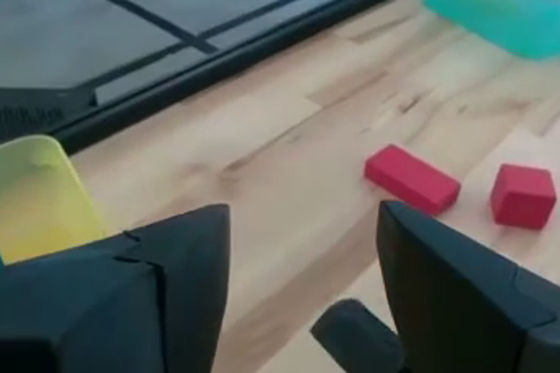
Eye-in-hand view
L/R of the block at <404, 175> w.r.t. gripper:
Right
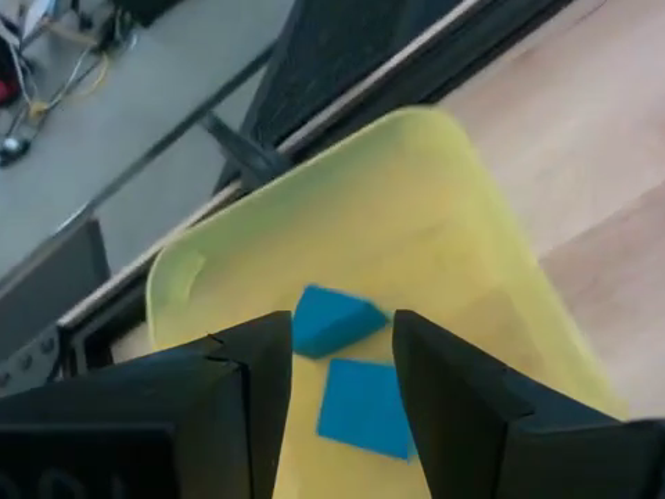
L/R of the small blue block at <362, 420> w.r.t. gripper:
Right
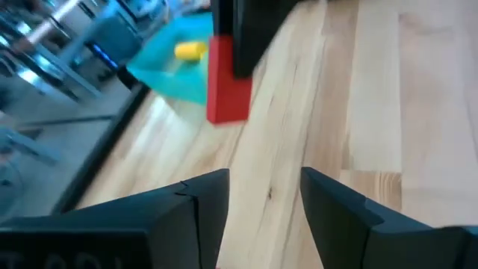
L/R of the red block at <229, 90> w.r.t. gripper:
Left
